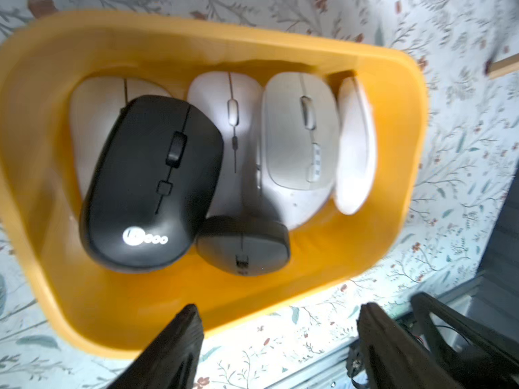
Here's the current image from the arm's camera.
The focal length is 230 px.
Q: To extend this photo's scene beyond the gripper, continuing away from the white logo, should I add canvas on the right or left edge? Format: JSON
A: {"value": "right"}
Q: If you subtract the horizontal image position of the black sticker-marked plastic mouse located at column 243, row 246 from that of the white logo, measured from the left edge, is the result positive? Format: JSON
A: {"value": "no"}
